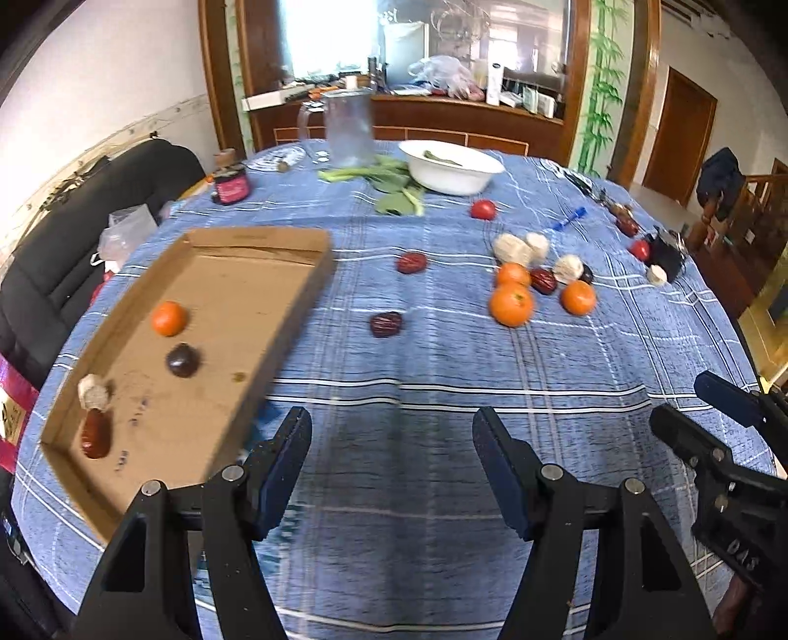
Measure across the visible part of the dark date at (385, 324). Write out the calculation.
Actual size ≈ 2.6 cm
Opposite edges: (368, 326), (403, 323)
Size in pixels = √((403 - 368)² + (326 - 323)²) = 35 px
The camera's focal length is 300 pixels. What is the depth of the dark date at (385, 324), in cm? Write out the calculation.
Distance from the camera = focal length × actual size / size in pixels = 300 × 2.6 / 35 = 22.3 cm
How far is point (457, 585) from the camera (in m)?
0.118
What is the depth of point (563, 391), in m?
0.197
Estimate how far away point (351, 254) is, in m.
0.302
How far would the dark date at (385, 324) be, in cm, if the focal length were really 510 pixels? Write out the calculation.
Distance from the camera = focal length × actual size / size in pixels = 510 × 2.6 / 35 = 37.9 cm
